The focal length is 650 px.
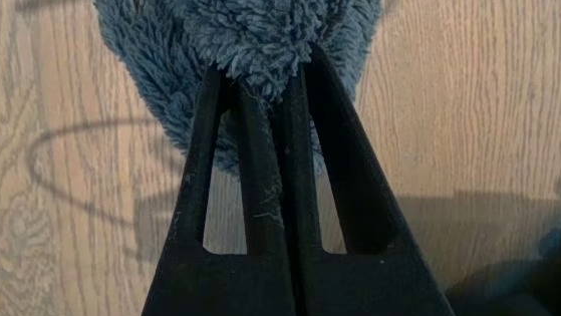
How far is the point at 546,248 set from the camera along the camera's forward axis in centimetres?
60.3

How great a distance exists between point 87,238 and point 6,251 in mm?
73

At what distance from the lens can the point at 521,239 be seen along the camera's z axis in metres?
0.596

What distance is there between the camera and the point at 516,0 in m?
0.488

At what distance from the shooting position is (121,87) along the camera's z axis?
0.493m

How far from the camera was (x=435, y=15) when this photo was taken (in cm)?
48.8

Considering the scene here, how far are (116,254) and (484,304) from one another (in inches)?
12.90

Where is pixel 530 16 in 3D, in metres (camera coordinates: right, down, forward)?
(0.182, -0.105, 0.495)

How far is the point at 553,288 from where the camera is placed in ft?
2.041

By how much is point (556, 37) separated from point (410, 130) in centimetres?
12.7

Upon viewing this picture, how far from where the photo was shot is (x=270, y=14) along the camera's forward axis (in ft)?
0.377

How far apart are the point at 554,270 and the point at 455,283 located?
0.086m

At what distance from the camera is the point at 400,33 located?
0.492m

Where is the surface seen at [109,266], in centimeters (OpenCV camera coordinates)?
(-15.1, 9.4, 57.3)

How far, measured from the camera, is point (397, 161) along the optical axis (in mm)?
548

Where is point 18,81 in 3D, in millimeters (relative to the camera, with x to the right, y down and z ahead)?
(-201, -58, 480)
